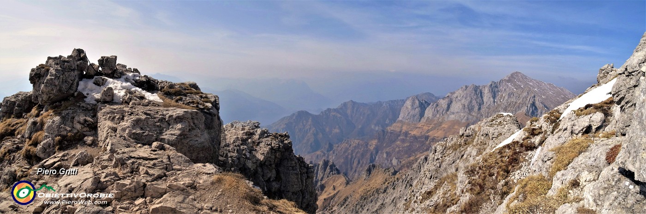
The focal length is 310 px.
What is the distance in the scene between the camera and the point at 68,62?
3038cm

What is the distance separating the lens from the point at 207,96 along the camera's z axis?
3669 centimetres

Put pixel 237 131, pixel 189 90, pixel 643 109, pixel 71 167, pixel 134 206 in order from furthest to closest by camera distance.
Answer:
pixel 237 131 → pixel 189 90 → pixel 71 167 → pixel 134 206 → pixel 643 109

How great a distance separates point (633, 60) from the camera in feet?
66.0

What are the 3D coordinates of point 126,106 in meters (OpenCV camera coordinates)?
(-18.48, -0.04, 28.70)

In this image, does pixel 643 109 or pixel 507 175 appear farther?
pixel 507 175

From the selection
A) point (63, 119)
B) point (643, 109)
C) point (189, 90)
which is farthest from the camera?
point (189, 90)

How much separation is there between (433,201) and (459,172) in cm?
568

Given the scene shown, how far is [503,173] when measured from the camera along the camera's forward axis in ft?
100

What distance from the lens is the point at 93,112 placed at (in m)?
28.6

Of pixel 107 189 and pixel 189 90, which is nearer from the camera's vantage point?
pixel 107 189

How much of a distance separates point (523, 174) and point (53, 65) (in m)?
45.6

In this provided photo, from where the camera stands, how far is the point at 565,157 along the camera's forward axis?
21453mm

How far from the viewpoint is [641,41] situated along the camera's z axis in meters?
25.3

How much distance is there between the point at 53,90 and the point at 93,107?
372 cm

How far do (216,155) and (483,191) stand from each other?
2743cm

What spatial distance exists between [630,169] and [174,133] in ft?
96.7

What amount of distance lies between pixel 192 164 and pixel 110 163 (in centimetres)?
539

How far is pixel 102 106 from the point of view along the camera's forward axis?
94.7ft

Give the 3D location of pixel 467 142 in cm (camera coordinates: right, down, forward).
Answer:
(2872, 696, 6069)

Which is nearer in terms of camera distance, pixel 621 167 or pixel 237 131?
pixel 621 167

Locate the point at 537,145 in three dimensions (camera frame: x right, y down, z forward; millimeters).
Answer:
(21688, 3867, 30859)

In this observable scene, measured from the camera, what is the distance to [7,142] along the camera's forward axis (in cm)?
2684
